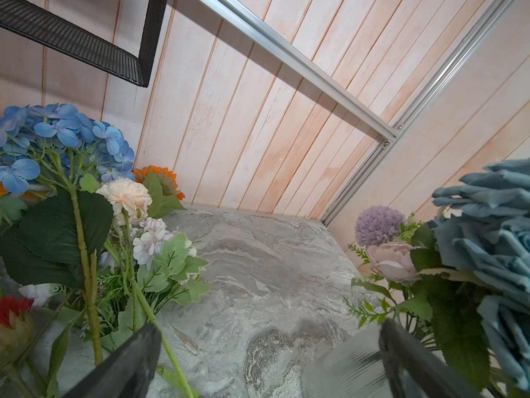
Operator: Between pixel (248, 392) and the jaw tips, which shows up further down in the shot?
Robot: Pixel (248, 392).
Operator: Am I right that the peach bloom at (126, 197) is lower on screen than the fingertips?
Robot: No.
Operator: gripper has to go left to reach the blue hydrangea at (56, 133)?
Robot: Yes.
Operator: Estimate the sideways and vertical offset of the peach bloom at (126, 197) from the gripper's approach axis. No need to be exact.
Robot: Left 21 centimetres / down 5 centimetres.
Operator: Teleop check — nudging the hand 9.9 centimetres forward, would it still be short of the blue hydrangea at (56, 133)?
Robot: Yes.
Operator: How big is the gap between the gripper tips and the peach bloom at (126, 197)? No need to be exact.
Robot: Roughly 32 centimetres.
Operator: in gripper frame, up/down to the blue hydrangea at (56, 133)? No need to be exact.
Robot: Up 4 centimetres.
